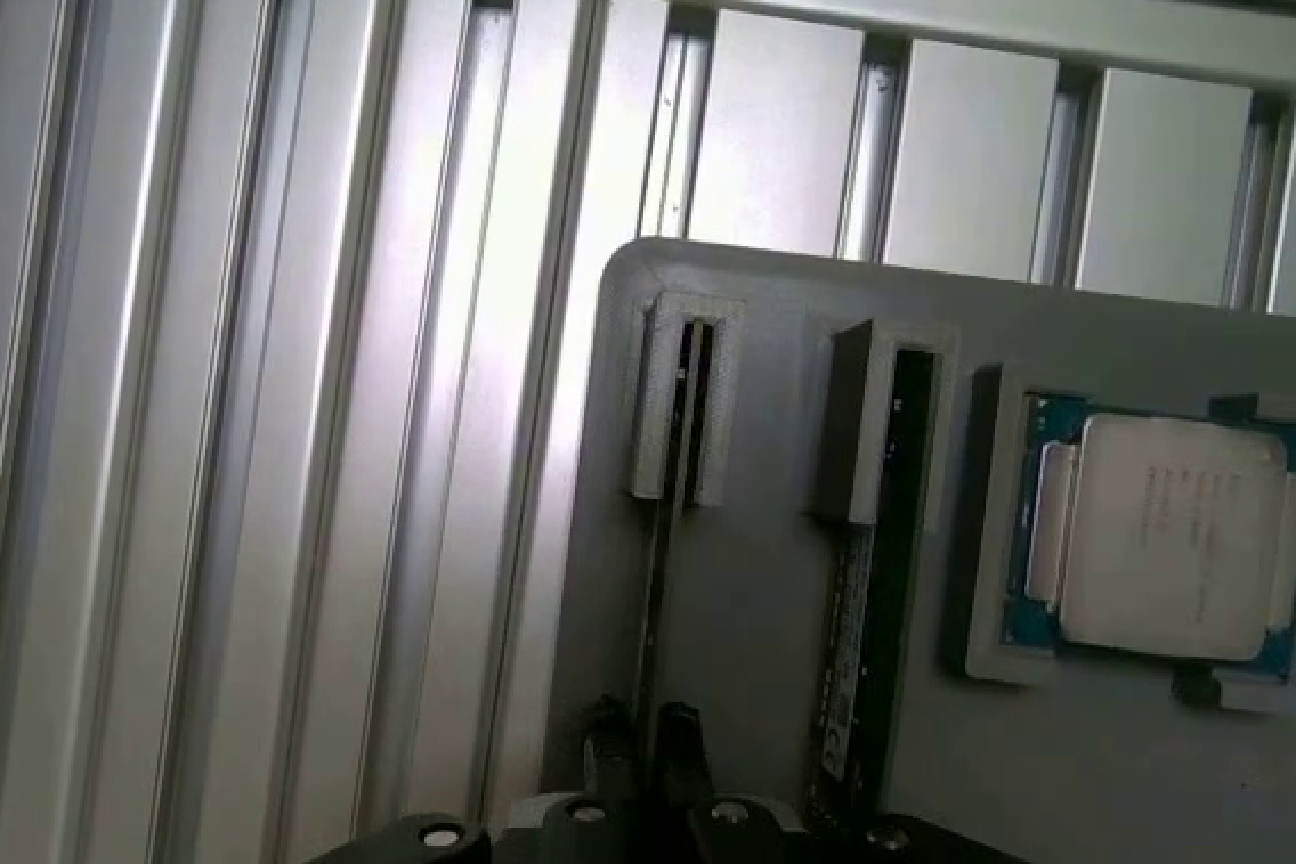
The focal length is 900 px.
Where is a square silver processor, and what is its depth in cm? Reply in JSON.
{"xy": [1176, 514], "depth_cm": 15.7}
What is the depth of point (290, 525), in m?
0.178
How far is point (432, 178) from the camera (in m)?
0.180
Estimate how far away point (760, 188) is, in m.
0.179
